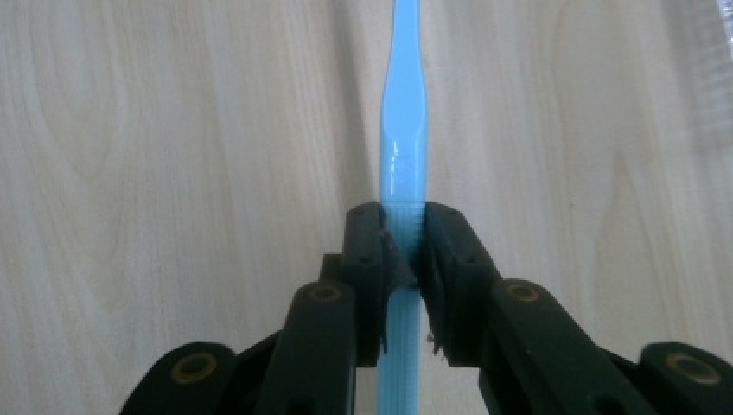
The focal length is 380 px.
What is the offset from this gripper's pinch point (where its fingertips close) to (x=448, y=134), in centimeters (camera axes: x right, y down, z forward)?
(2.2, -3.4, 2.6)

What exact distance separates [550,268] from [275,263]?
10.2 centimetres

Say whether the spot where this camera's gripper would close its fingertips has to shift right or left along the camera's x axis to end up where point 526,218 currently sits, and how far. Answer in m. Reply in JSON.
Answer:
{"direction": "right", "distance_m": 0.051}

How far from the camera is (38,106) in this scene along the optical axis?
0.132 m

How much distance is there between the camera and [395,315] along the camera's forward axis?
0.292ft

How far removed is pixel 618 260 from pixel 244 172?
0.469 feet

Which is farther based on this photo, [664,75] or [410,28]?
[664,75]

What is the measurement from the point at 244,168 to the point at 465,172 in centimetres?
8.1

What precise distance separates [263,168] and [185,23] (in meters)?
0.060

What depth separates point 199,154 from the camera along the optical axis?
13.5 centimetres

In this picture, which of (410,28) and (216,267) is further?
(216,267)

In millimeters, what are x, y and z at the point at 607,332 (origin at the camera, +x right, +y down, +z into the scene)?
(91, 47, 141)

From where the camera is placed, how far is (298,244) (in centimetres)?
13.6

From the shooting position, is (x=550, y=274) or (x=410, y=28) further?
(x=550, y=274)

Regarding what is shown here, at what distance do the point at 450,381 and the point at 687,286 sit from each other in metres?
0.098

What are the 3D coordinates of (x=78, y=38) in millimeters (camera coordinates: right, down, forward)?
(-102, -60, 133)

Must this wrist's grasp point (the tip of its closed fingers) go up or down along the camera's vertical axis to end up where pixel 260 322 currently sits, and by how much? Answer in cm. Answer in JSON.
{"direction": "down", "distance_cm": 3.5}

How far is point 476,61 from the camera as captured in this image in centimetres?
14.0

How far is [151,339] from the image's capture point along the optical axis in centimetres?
13.3

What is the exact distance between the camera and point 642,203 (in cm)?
14.2

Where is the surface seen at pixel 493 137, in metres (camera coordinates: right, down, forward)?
(0.047, -0.026, 0.140)

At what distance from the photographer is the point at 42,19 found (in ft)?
0.434

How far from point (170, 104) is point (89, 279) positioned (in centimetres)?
6.9

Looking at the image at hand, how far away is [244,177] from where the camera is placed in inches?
5.33

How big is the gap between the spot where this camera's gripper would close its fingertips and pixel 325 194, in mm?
35
